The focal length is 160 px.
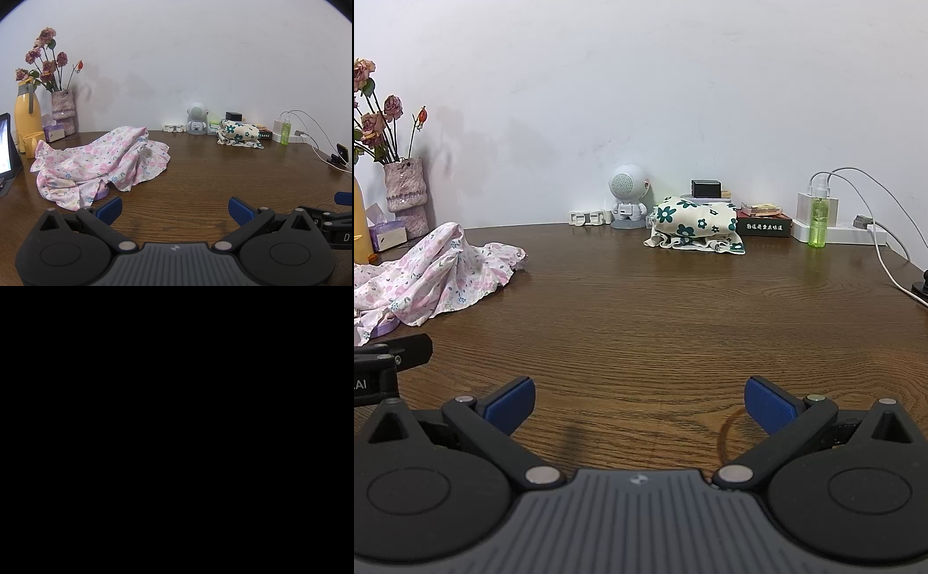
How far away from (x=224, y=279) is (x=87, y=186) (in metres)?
0.27

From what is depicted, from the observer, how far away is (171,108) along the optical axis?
718mm

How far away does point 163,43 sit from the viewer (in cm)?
61.2

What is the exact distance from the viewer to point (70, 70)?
0.67m

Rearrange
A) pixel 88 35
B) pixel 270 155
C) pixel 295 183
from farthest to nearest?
pixel 88 35
pixel 270 155
pixel 295 183

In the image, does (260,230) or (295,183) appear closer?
(260,230)

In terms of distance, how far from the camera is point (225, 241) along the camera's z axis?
0.211 feet

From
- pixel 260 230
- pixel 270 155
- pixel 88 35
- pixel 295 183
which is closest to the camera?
pixel 260 230

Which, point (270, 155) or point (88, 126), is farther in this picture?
point (88, 126)

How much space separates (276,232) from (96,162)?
33.2 cm

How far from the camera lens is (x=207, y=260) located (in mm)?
52

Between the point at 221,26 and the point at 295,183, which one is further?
the point at 221,26

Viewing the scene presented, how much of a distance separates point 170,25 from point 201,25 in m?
0.15

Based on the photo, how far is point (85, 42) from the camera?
1.998ft

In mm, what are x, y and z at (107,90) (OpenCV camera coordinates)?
(-335, -342, 704)

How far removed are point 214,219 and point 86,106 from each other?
2.715 ft

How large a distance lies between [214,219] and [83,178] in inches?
9.04

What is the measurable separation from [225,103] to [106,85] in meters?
0.58

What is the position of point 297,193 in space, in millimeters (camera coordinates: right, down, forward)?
(240, 66, 253)

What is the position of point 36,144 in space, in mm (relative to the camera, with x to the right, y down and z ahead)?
(-465, -52, 396)

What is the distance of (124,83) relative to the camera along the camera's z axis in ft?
2.26

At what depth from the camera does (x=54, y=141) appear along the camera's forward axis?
24.22 inches

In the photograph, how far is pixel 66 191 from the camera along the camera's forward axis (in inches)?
8.83
